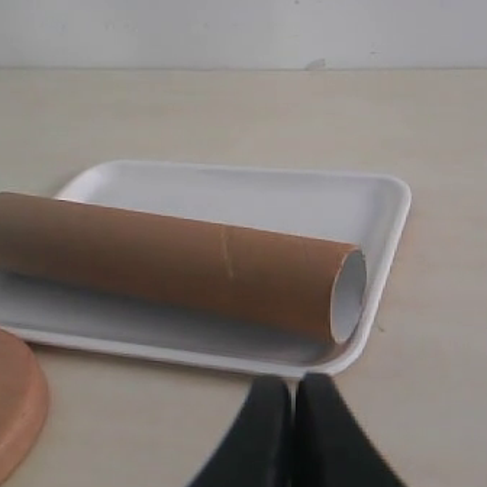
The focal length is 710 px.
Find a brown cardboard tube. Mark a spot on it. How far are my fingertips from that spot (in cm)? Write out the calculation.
Where the fingertips would meet: pixel (294, 424), depth ~ 12.0 cm
Brown cardboard tube: pixel (292, 283), depth ~ 35.6 cm
Ahead = object depth - fingertip depth = 35.6 - 12.0 = 23.6 cm
Right of the fingertips ~ -0.2 cm
Down from the fingertips ~ -0.8 cm
Total distance = sqrt(ahead**2 + right**2 + down**2) = sqrt(23.6**2 + (-0.2)**2 + (-0.8)**2) = 23.6 cm
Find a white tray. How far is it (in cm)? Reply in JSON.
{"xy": [355, 207], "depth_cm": 49.5}
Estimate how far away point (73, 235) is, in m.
0.423
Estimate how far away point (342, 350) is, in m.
0.377
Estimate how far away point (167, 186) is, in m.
0.553
